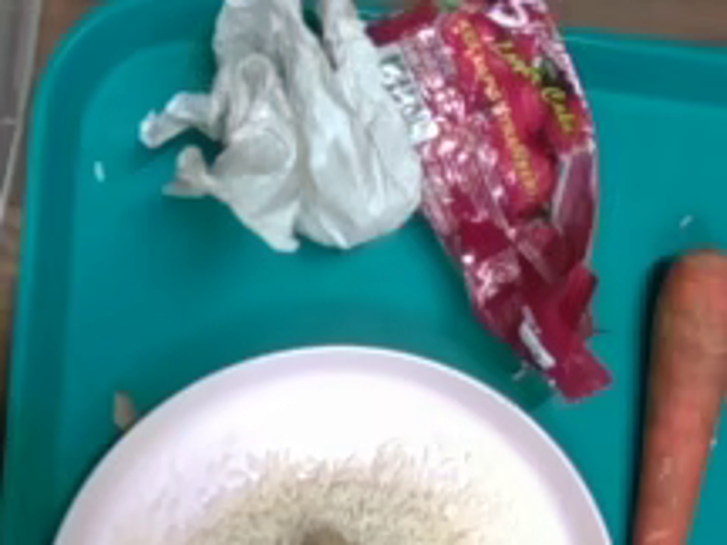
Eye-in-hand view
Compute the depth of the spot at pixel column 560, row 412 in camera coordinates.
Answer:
37.0 cm
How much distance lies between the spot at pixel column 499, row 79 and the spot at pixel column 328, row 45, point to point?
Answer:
6.1 cm
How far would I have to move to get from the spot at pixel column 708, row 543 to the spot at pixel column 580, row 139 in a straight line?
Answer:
14.8 cm
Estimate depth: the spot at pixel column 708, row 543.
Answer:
37.2 cm
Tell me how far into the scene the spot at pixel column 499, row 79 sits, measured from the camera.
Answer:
36.0 cm
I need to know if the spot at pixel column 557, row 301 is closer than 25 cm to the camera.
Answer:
No
